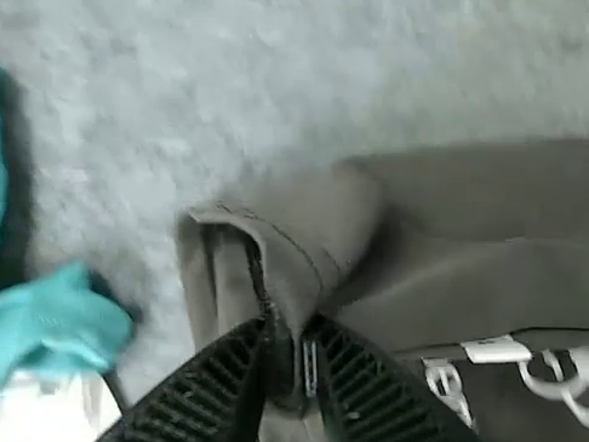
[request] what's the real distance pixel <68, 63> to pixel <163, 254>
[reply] 8.6 cm
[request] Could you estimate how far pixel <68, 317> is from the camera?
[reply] The camera is 20.7 cm from pixel <68, 317>.
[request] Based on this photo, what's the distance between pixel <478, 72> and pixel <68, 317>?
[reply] Roughly 18.5 cm in a straight line.
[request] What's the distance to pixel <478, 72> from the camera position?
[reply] About 22.2 cm from the camera.
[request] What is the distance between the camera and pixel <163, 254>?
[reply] About 23.6 cm.
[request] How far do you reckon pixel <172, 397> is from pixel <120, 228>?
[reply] Just about 15.1 cm.
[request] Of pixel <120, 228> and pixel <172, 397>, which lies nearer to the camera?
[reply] Pixel <172, 397> is nearer the lens.
